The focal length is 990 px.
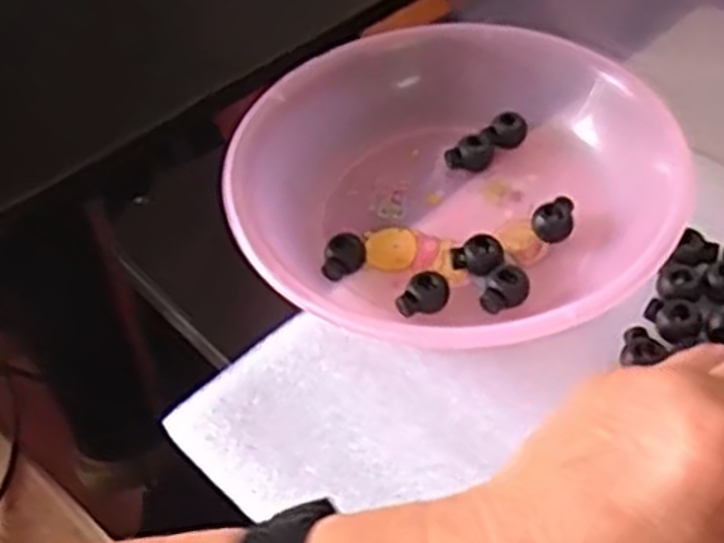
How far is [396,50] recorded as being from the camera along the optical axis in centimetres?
47.3

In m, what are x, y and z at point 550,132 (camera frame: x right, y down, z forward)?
(0.091, -0.067, 0.473)

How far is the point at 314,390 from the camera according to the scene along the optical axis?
38.6 cm

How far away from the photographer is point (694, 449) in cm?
25.9

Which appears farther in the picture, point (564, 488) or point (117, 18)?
point (117, 18)

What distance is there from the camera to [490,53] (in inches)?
18.84

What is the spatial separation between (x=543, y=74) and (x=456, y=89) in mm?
43

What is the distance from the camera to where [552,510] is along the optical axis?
26.9 cm

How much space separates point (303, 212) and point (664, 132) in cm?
15.9

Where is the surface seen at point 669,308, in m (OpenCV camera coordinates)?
(0.122, 0.015, 0.391)

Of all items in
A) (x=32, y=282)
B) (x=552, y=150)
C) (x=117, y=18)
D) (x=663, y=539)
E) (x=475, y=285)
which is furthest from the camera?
(x=32, y=282)

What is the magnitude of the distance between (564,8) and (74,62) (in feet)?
1.13

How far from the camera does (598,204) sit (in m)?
0.43

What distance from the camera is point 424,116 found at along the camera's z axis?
0.48 meters

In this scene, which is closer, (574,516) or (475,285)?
(574,516)

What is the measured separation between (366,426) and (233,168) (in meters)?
0.13

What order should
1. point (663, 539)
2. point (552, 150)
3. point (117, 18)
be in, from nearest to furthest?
point (663, 539)
point (552, 150)
point (117, 18)

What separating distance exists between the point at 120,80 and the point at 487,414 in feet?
1.50

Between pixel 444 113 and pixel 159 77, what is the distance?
329mm

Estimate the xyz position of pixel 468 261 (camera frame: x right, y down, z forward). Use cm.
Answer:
(4.4, -0.4, 41.1)

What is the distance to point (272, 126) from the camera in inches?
17.86

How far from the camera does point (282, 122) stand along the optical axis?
1.497ft

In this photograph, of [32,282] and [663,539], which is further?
[32,282]
